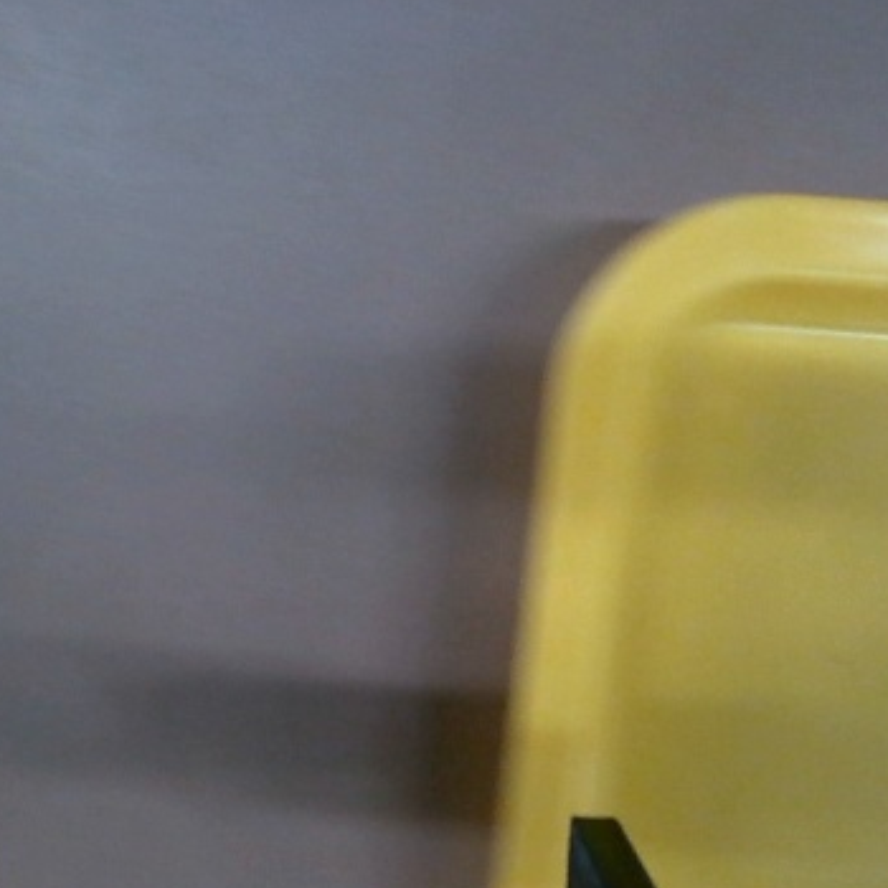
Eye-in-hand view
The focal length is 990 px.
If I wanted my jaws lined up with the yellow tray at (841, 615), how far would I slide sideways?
It comes to 119 millimeters to the right.

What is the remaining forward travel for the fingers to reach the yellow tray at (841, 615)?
Close to 53 millimeters.

